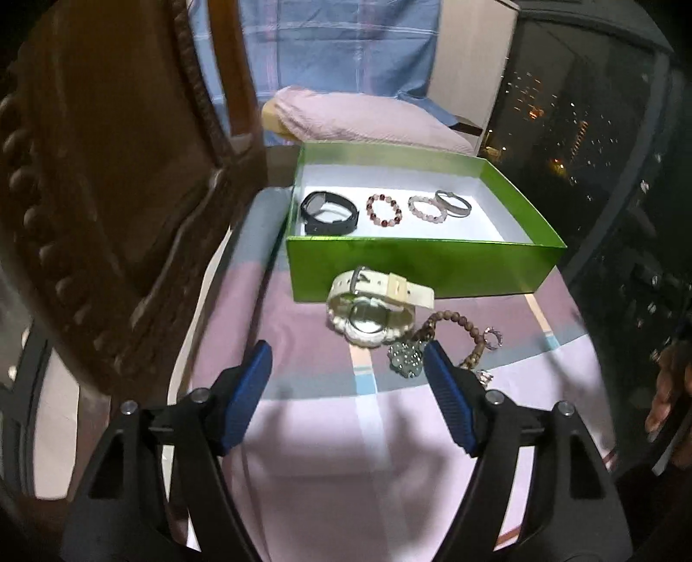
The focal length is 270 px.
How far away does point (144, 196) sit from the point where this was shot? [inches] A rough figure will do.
4 in
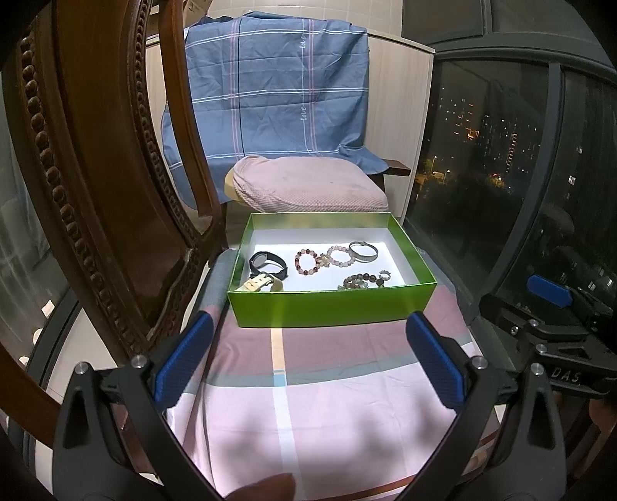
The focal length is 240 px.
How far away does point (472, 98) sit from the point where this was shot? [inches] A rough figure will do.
29 in
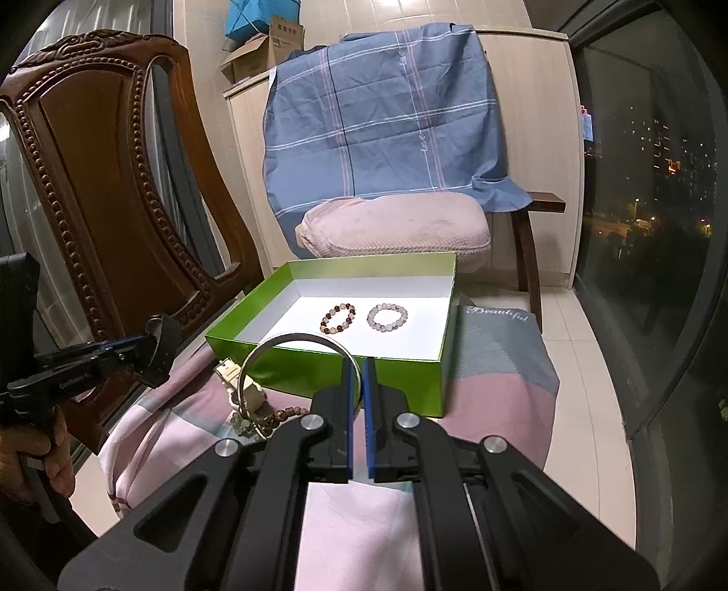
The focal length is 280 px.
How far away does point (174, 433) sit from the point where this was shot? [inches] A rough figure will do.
10 in
